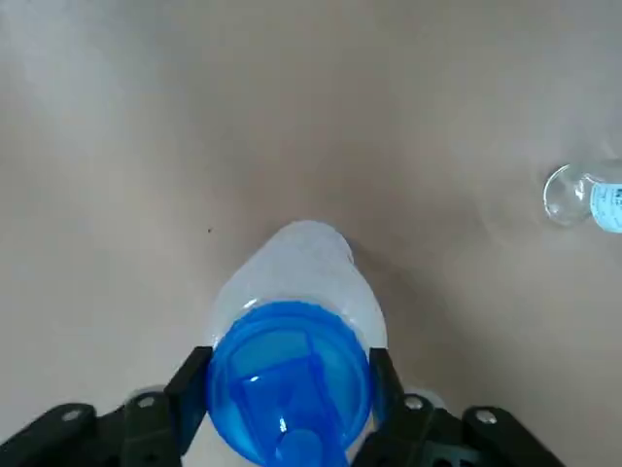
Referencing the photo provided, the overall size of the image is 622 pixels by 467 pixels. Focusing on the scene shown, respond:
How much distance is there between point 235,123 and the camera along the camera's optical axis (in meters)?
0.364

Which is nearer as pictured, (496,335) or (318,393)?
(318,393)

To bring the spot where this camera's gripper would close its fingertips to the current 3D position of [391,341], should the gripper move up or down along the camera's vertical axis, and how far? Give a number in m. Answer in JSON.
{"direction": "down", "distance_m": 0.055}

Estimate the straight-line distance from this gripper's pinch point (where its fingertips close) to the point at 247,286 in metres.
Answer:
0.037

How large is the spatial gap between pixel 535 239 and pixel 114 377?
0.455 metres

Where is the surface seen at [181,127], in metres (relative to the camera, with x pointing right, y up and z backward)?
(-0.128, 0.108, -0.367)

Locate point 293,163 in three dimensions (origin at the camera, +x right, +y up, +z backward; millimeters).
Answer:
(-19, 73, -367)

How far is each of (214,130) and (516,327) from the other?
360mm

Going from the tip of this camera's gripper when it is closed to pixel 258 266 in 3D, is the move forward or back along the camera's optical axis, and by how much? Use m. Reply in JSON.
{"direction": "forward", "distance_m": 0.027}

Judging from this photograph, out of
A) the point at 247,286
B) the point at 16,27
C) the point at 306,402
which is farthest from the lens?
the point at 16,27

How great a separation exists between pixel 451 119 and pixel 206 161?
0.240 metres

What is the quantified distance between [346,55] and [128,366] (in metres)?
0.383

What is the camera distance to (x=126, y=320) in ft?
1.278

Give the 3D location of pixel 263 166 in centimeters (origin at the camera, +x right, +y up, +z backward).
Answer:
(-4.8, 7.0, -36.9)

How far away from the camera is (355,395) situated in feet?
0.436

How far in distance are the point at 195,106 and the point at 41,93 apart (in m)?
0.154

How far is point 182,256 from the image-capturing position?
38.1 centimetres

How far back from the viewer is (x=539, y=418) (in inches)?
15.34

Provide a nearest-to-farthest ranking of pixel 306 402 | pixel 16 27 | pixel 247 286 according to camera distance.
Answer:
pixel 306 402 → pixel 247 286 → pixel 16 27

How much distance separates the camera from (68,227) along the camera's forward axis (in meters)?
0.381

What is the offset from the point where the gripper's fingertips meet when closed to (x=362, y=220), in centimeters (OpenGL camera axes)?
(5.8, 6.9, -21.6)

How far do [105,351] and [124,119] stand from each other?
9.45 inches

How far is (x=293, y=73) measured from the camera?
0.358 m

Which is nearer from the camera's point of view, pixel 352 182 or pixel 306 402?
pixel 306 402

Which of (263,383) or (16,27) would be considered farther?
(16,27)

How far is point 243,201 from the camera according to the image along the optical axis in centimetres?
37.3

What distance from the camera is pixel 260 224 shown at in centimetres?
37.5
